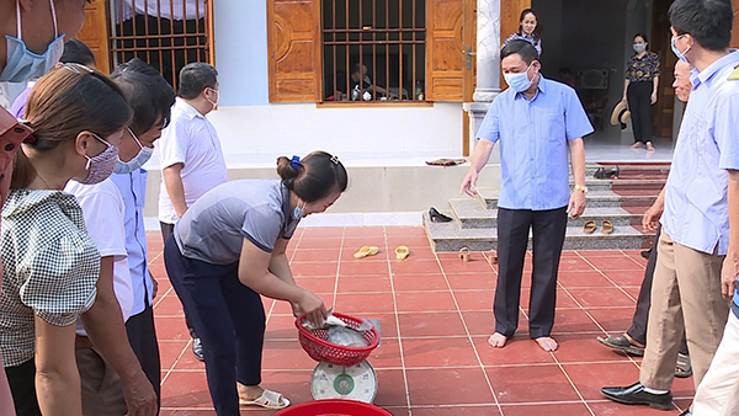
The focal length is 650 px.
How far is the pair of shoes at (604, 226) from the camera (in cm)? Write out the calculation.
Endpoints: (583, 227), (614, 227)
Actual size ≈ 29.1 cm
Size in the image = 614 − 583 = 31 px
Depth = focal length × actual size ÷ size in the image = 650 × 29.1 ÷ 31 = 610.2 cm
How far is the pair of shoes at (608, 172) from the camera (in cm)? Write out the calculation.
Endpoints: (593, 174), (619, 172)
Actual size ≈ 28.3 cm
Size in the image = √((619 − 593)² + (174 − 172)²) = 26 px
Depth = focal length × actual size ÷ size in the image = 650 × 28.3 ÷ 26 = 707.5 cm
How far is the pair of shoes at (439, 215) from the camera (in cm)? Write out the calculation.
Endpoints: (430, 207), (452, 220)
Actual size ≈ 26.4 cm
Size in the image = √((452 − 430)² + (220 − 207)²) = 26 px
Depth = focal length × actual size ÷ size in the image = 650 × 26.4 ÷ 26 = 660.0 cm
